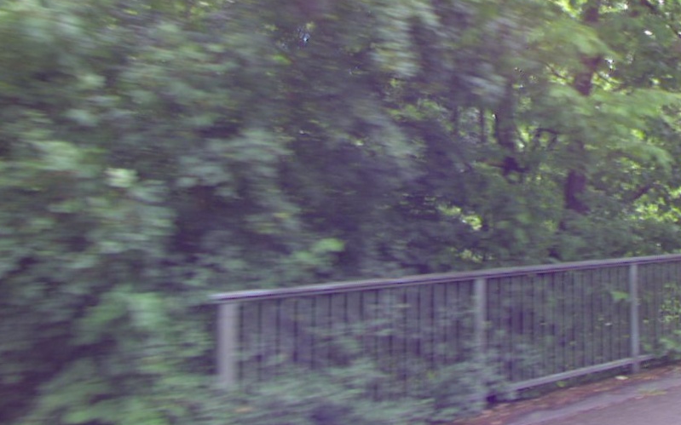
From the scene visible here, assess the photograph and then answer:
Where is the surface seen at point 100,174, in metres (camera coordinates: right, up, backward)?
(-1.47, 0.23, -5.30)

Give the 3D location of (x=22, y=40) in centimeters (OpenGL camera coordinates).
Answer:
(-168, 88, -455)

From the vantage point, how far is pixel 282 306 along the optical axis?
17.4ft

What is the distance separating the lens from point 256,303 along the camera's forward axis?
16.5ft

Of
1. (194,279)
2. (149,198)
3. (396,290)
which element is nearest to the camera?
(194,279)

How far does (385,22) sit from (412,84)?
0.94 metres

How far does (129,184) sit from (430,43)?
194cm

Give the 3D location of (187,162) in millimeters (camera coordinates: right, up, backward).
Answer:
(-860, 277, -4824)

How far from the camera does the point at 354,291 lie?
5330mm

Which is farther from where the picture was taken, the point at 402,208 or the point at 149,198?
the point at 402,208

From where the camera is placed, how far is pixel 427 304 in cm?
600

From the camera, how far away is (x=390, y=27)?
181 inches

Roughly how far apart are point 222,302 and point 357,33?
5.44 feet

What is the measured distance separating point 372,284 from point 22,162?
2173mm

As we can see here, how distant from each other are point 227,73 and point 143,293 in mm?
1252

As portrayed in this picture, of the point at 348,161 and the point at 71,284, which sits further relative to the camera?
the point at 348,161

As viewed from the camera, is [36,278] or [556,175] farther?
[556,175]

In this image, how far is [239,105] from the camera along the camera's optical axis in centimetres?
528

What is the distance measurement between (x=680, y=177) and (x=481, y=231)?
3125 mm

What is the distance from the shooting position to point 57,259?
4733 millimetres

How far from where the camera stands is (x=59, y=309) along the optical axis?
4.71 metres

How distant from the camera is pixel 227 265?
16.0 ft

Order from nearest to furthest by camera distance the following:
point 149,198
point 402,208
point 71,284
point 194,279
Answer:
point 71,284 < point 194,279 < point 149,198 < point 402,208
